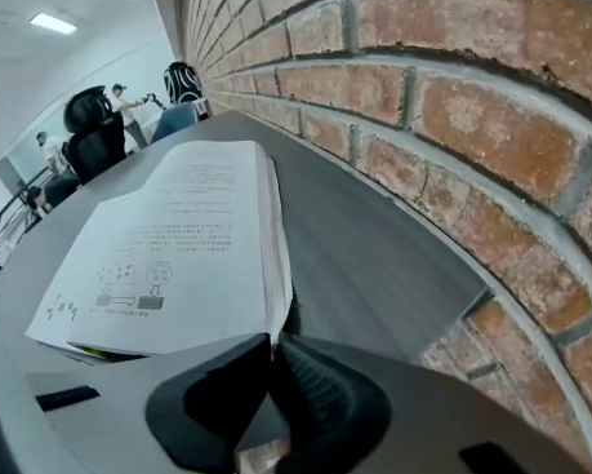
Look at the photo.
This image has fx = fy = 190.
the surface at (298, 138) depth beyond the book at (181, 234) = 0.155 metres
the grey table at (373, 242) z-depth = 0.146 metres
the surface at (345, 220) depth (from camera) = 0.167 metres
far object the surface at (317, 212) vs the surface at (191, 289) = The surface at (317, 212)
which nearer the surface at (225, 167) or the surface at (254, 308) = The surface at (254, 308)
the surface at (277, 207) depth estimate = 0.184 metres
